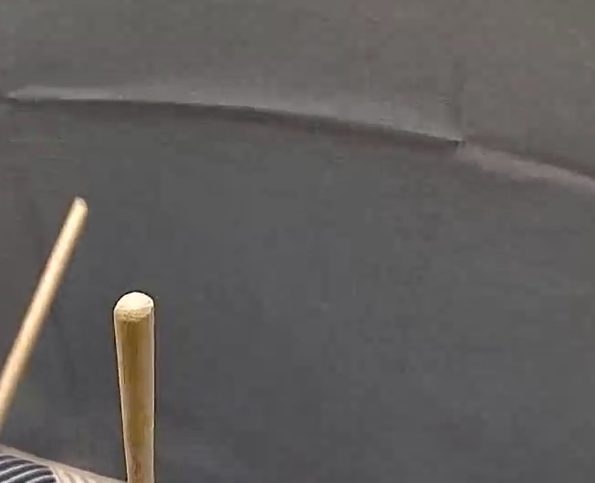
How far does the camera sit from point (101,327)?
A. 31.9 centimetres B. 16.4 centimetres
A. 31.9 centimetres

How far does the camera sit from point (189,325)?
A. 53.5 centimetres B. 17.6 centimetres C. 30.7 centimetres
C. 30.7 centimetres

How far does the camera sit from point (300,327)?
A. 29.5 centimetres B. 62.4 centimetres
A. 29.5 centimetres

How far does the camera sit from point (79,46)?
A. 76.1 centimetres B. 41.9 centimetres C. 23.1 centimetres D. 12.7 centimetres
C. 23.1 centimetres

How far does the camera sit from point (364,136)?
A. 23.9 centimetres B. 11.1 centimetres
A. 23.9 centimetres

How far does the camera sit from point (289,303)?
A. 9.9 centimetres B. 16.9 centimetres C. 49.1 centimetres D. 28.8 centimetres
D. 28.8 centimetres

